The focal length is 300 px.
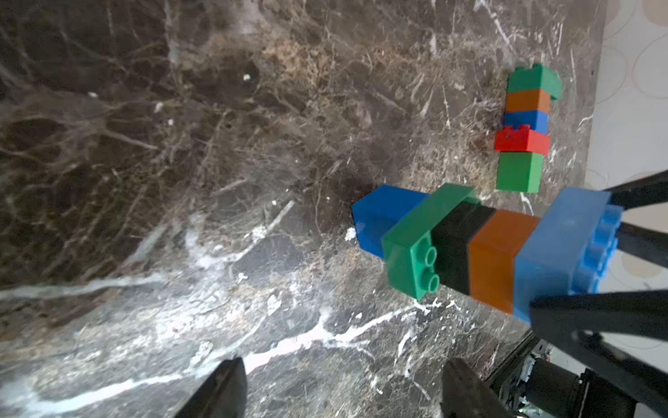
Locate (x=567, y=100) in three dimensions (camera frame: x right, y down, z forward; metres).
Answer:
(0.357, -0.155, 0.447)

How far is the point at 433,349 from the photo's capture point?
0.288m

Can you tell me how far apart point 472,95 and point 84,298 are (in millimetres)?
299

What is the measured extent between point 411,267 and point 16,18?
0.550 feet

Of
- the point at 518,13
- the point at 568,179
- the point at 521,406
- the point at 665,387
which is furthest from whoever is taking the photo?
the point at 568,179

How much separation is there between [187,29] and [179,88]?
0.022m

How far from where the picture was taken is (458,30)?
244mm

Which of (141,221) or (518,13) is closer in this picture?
(141,221)

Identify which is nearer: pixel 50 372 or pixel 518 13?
pixel 50 372

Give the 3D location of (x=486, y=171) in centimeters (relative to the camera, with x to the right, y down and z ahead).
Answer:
(15.9, -3.6, 30.8)

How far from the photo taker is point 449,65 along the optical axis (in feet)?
0.795

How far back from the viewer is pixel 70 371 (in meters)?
0.116

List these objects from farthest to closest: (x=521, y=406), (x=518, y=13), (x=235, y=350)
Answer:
(x=521, y=406) > (x=518, y=13) > (x=235, y=350)

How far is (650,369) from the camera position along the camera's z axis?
0.099m

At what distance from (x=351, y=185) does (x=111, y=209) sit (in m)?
0.122

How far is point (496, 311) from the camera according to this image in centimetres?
37.4

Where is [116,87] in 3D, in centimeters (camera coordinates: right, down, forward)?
(-8.0, -4.2, 11.2)

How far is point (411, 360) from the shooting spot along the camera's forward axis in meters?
0.266

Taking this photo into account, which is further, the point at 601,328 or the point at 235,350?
the point at 235,350

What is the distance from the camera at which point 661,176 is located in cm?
12.7

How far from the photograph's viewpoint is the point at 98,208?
114mm

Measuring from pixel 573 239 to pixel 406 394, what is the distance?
0.208 meters

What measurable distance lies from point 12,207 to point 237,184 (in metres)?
0.075
